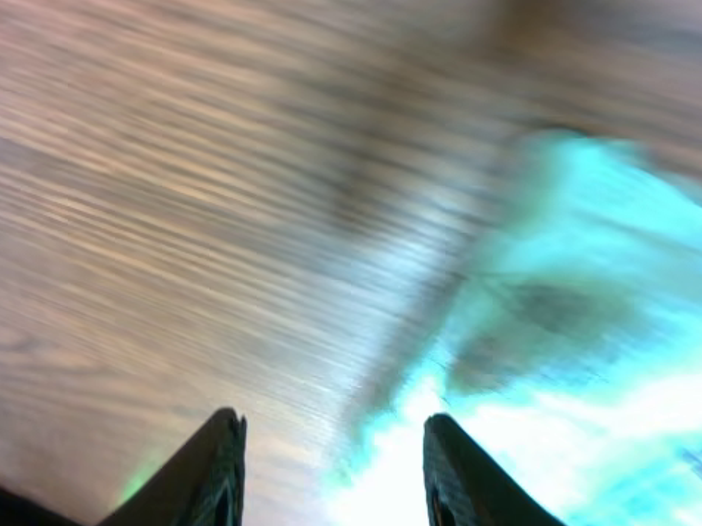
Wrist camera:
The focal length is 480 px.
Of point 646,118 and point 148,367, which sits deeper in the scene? That's point 148,367.
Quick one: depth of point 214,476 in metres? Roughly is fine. Roughly 0.07 metres from the viewpoint.
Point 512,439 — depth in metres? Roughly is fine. I'd estimate 0.14 metres.
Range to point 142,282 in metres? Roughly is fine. 0.14 metres or so.
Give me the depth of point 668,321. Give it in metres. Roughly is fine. I'd say 0.10 metres.
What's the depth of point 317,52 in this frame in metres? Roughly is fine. The camera is 0.09 metres from point 317,52.
